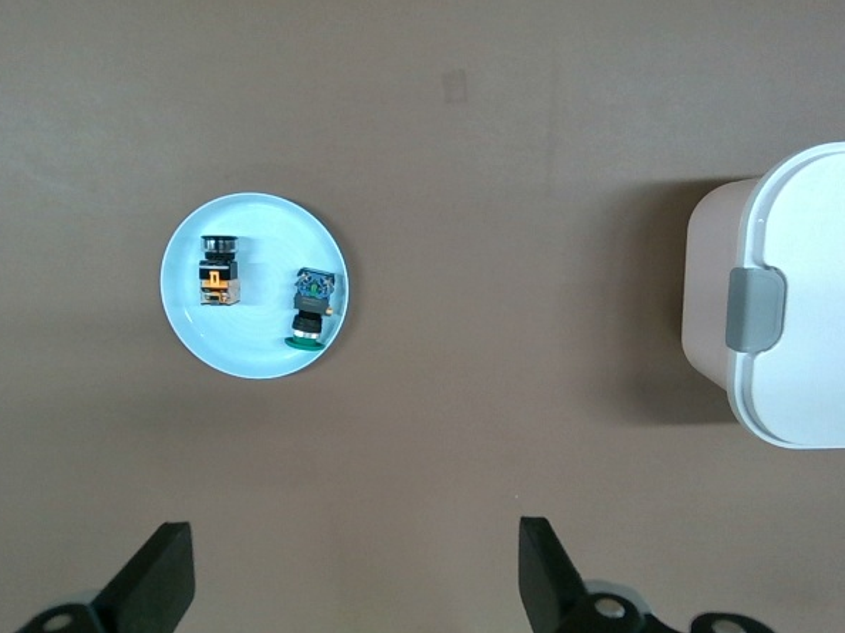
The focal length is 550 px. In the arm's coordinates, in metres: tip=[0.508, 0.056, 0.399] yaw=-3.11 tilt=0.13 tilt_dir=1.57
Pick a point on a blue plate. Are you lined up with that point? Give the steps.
Blue plate: pixel (239, 337)
Spot straight below the gripper: (385, 298)
Offset right in the image ≈ -0.149 m
Offset up in the image ≈ -0.036 m
Image right, in the arm's axes = (cos(yaw), sin(yaw)) = (cos(-3.11), sin(-3.11)) = (-1.000, -0.032)
Image up, in the arm's axes = (-sin(yaw), cos(yaw)) = (0.032, -1.000)
Move = offset right * image right + offset up * image up = -0.149 * (-1.000, -0.032) + (-0.036) * (0.032, -1.000) = (0.148, 0.041) m
New position = tip + move = (0.508, 0.056) + (0.148, 0.041) = (0.656, 0.097) m
Distance to move = sqrt(0.148^2 + 0.041^2) = 0.154 m
Lined up (within 0.02 m)? 0.154 >= 0.02, so no
